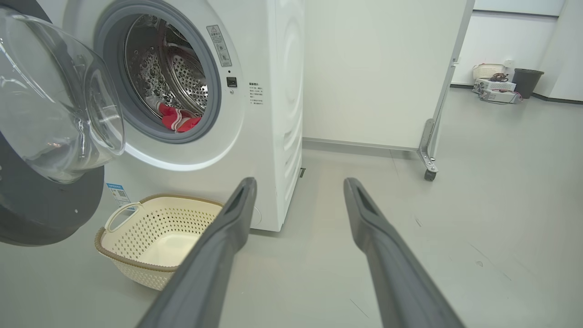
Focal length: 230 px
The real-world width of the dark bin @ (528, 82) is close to 23 centimetres.
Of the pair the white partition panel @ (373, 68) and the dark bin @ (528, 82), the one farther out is the dark bin.
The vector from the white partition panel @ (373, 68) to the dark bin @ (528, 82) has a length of 246 centimetres.
